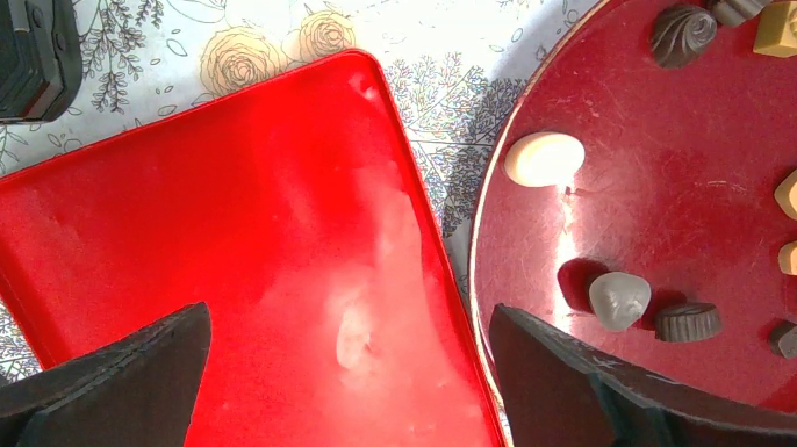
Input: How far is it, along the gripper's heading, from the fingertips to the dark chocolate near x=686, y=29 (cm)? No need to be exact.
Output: 15 centimetres
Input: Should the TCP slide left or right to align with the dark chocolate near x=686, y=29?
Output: right
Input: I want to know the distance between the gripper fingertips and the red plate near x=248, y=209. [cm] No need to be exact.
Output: 11 centimetres
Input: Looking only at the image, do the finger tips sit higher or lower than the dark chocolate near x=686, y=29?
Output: lower
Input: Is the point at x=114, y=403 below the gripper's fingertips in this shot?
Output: yes
